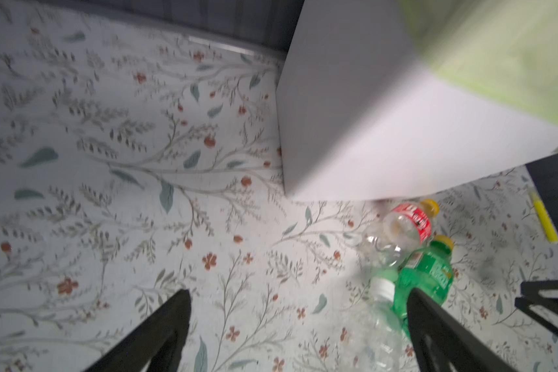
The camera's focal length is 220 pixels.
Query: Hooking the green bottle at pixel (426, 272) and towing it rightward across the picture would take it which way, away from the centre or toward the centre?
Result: away from the centre
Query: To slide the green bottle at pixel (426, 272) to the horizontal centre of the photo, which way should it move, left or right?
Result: left
